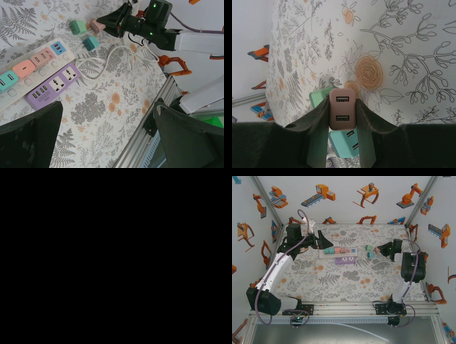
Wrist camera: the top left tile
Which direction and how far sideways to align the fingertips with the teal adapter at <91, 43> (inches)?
It's 2.2in left.
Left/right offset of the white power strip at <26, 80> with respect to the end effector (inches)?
About 7.5in left.
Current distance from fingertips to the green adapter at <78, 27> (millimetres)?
It measures 410mm.
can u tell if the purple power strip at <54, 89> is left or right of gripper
The purple power strip at <54, 89>? left.
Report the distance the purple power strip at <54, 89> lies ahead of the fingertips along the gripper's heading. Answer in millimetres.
Roughly 157mm.
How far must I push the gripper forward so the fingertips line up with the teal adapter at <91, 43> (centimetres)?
35.5cm ahead.
